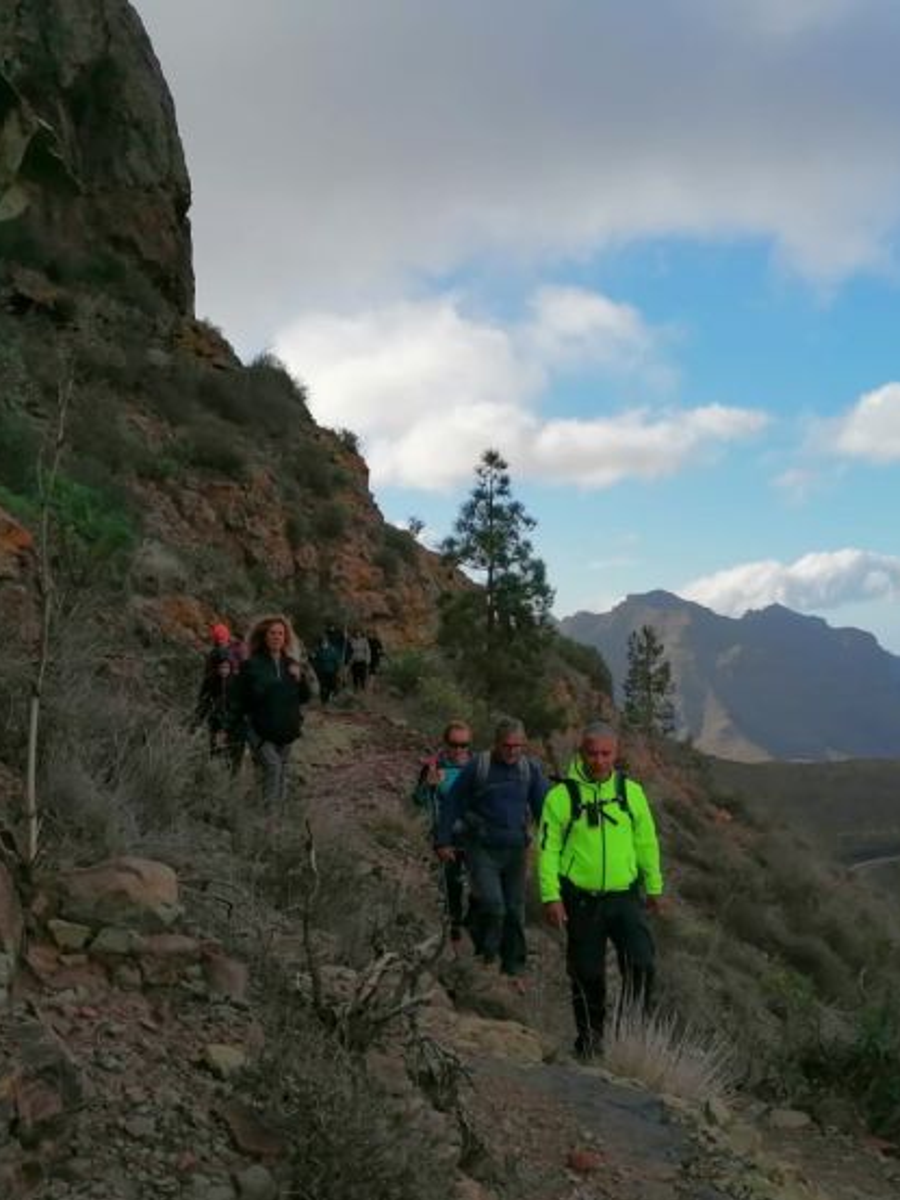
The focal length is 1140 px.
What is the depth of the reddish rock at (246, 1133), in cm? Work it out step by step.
Edges: (230, 1098), (265, 1160)
Physical span ≈ 19.9 cm
Span in pixels = sqrt((265 - 230)^2 + (1160 - 1098)^2) = 71 px
Distance = focal length * physical span / span in pixels = 1140 * 19.9 / 71 = 319.5 cm
